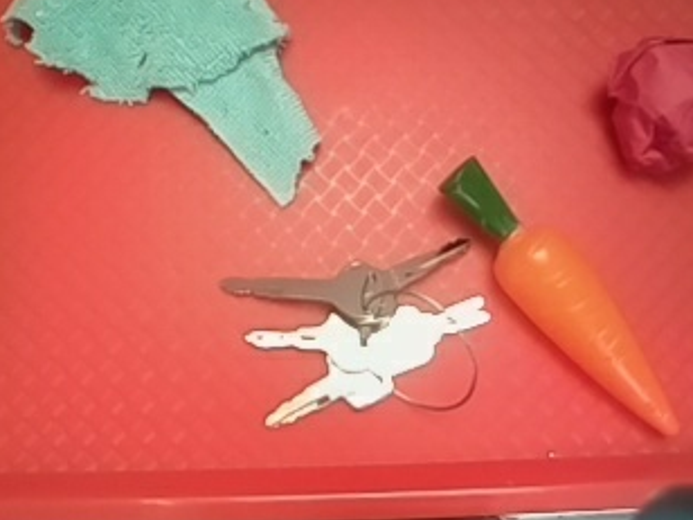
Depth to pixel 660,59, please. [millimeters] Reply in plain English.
The camera sees pixel 660,59 at a depth of 261 millimeters.

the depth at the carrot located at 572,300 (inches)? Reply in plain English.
The distance from the camera to the carrot located at 572,300 is 10.2 inches.

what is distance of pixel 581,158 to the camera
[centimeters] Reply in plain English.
From where the picture was taken, pixel 581,158 is about 29.1 centimeters away.

